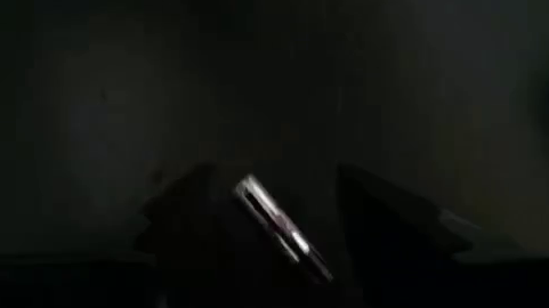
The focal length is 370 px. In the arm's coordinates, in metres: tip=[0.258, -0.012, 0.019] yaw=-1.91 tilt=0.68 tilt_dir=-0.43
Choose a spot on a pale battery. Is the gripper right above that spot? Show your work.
Pale battery: at (272, 224)
Where the gripper would land: (260, 186)
Offset right in the picture ~ 0.004 m
Offset up in the picture ~ -0.014 m
Picture right, in the arm's axes = (cos(yaw), sin(yaw)) = (cos(-1.91), sin(-1.91)) = (-0.333, -0.943)
Picture up, in the arm's axes = (-sin(yaw), cos(yaw)) = (0.943, -0.333)
Move = offset right * picture right + offset up * picture up = 0.004 * (-0.333, -0.943) + (-0.014) * (0.943, -0.333) = (-0.015, 0.001) m
New position = tip + move = (0.258, -0.012) + (-0.015, 0.001) = (0.243, -0.011) m
Length of the move = sqrt((-0.015)**2 + 0.001**2) = 0.015 m
Lined up (within 0.02 m)? 0.015 < 0.02, so yes
